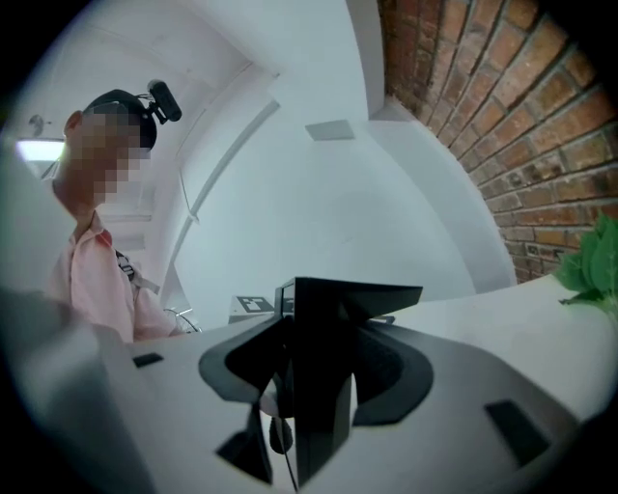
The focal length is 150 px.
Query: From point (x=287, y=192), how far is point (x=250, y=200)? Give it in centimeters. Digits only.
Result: 29.4
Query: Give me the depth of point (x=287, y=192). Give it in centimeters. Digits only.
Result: 82.4
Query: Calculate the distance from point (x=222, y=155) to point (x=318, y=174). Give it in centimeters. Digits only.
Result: 84.7
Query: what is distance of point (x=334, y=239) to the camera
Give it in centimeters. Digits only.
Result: 73.7
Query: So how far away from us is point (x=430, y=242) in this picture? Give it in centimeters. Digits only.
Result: 55.8
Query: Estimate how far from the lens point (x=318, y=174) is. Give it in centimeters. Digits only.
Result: 74.8
